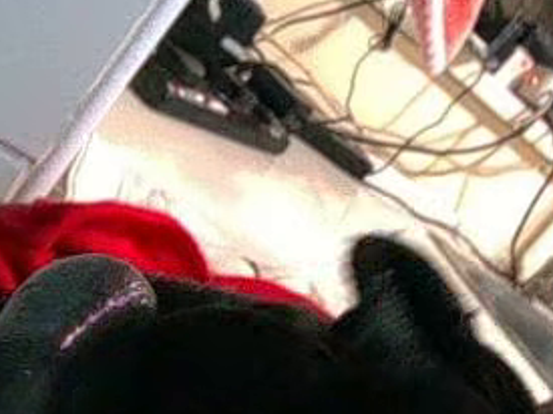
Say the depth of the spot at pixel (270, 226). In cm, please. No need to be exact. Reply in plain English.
About 68 centimetres.

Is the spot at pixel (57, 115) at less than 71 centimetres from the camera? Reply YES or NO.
YES.

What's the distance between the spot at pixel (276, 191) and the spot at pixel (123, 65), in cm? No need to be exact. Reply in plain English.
47 centimetres or so.

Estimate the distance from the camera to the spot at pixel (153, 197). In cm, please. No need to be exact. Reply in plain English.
Maybe 44 centimetres.

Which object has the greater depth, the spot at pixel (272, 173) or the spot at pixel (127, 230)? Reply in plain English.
The farther one is the spot at pixel (272, 173).

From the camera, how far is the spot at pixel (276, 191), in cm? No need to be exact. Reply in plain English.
76 centimetres, roughly.

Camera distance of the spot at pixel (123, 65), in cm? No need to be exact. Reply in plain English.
That's 30 centimetres.

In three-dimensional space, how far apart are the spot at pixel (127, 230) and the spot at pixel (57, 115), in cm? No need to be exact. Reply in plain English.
That's roughly 5 centimetres.

